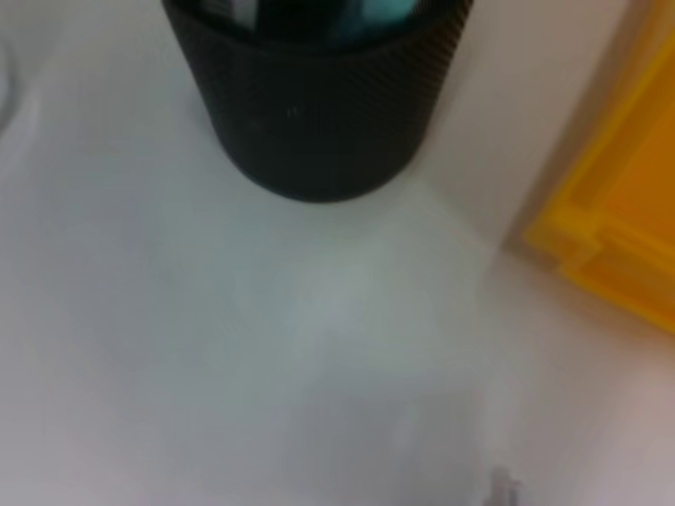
d_depth(the spot at pixel 195,332, the spot at pixel 604,250): 45 millimeters
camera depth of the spot at pixel 506,453: 205 millimeters
the spot at pixel 190,287 depth (from camera): 214 millimeters
